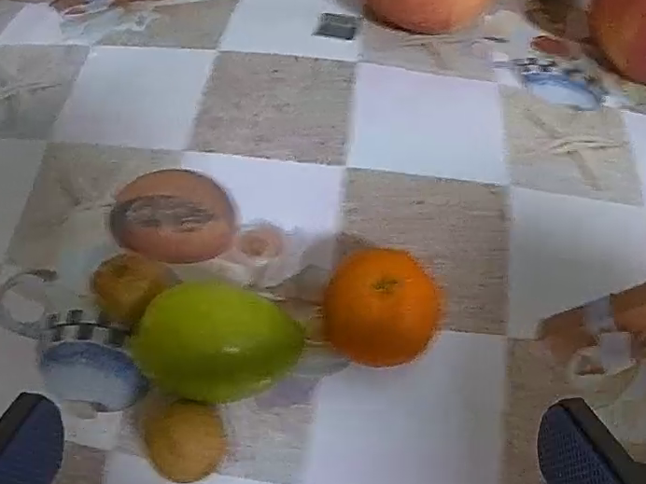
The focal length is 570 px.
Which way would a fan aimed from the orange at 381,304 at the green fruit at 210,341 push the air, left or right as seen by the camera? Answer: left
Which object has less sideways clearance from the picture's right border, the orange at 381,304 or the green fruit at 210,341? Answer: the orange
